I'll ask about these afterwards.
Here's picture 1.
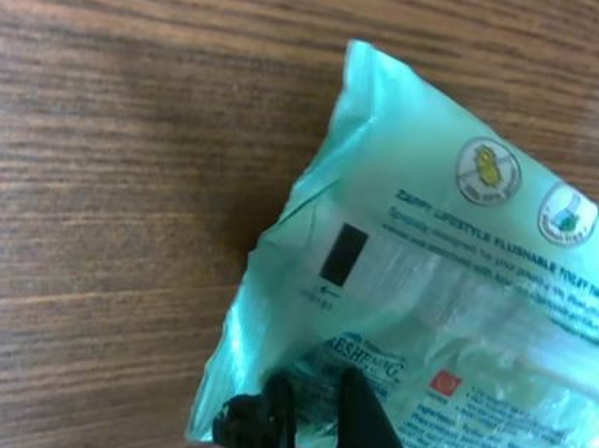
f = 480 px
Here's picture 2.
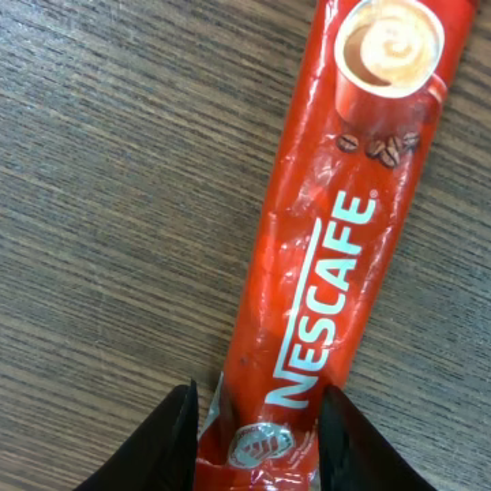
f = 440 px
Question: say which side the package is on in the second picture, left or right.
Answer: Right.

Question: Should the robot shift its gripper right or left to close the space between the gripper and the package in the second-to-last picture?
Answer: Right.

